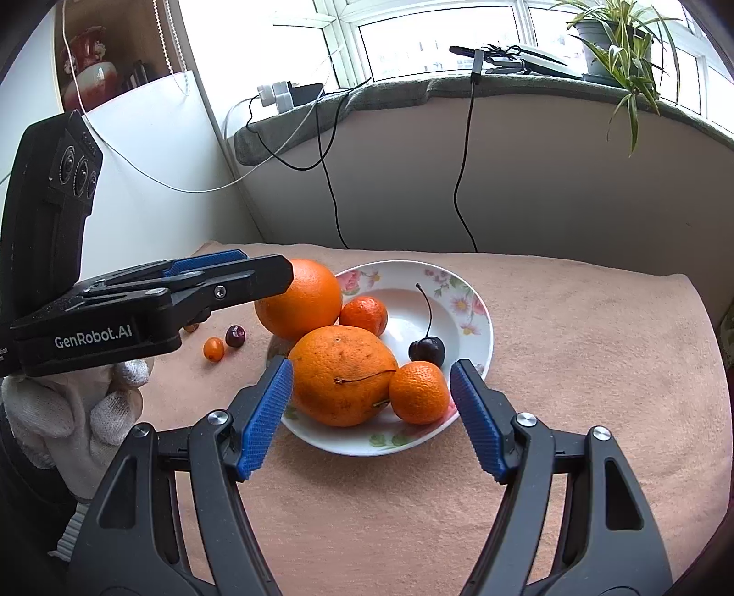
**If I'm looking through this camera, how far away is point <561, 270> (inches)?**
It's roughly 9.7 inches from the lens.

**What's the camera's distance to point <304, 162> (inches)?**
Roughly 18.3 inches from the viewpoint.

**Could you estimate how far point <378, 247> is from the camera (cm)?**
52.5 centimeters, roughly.

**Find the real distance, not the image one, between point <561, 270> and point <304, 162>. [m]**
roughly 0.439 meters

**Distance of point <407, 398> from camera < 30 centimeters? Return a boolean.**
true

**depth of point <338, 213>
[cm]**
Roughly 50.8 centimeters from the viewpoint.

